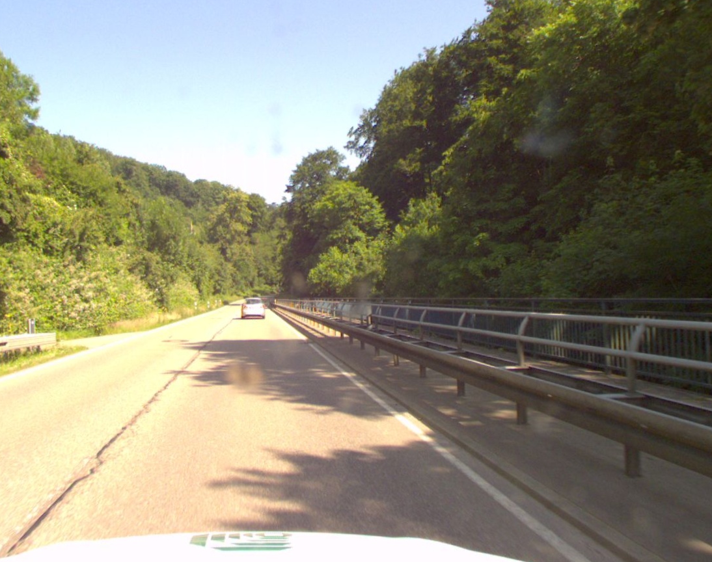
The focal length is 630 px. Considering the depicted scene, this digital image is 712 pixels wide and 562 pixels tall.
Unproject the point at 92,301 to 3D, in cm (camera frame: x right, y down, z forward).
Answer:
(-1240, 94, 2784)

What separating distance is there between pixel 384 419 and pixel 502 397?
1695 millimetres

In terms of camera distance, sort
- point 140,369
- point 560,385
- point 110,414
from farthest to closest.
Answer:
point 140,369, point 110,414, point 560,385

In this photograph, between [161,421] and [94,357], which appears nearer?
[161,421]

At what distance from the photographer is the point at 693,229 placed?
19039 millimetres

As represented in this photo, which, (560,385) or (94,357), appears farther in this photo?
(94,357)

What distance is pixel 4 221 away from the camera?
24852mm

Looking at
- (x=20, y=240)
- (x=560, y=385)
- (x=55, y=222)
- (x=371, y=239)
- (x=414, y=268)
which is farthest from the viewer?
(x=371, y=239)

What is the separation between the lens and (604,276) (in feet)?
79.3

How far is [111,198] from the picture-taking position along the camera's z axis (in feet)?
135

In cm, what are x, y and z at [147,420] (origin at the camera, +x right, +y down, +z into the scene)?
(-233, 153, 667)

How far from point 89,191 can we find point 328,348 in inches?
1166

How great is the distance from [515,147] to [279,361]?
3070 centimetres

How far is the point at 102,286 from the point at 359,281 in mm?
38523

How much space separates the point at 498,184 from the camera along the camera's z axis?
123 feet

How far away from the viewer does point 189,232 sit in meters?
45.9

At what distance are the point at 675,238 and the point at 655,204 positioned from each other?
3.63ft

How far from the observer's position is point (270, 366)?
12208mm

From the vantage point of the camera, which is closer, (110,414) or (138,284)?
(110,414)

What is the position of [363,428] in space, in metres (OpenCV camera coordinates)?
(0.03, 1.47, 6.46)

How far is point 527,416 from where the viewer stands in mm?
6766

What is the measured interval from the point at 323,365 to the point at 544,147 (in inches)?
1284

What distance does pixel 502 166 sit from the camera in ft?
131
